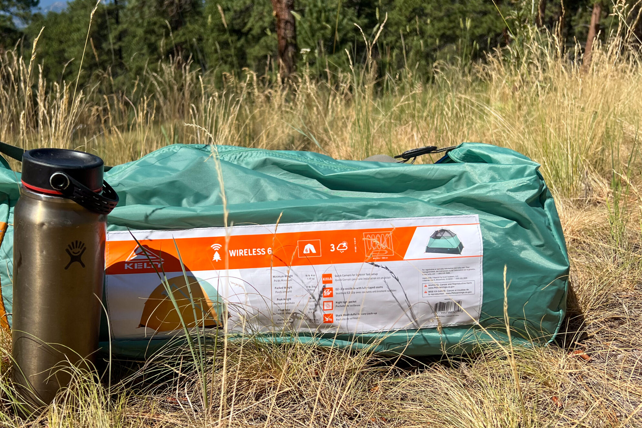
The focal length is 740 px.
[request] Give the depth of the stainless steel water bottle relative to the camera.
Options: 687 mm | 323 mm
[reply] 687 mm
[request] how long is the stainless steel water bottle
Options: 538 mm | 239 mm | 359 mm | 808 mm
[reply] 239 mm
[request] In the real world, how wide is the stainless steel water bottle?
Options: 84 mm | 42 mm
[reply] 84 mm
